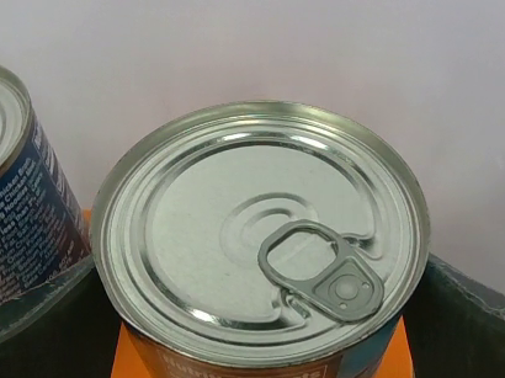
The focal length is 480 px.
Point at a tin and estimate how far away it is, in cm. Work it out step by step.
Location: (261, 228)
Edges: (138, 349), (422, 196)
Apparent size = √((422 - 138)² + (349 - 196)²) = 323 px
Actual size ≈ 7.7 cm
Distance = focal length · actual size / apparent size = 480 · 7.7 / 323 = 11.4 cm
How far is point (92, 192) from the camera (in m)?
0.464
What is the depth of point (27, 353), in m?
0.085
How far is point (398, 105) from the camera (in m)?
0.321
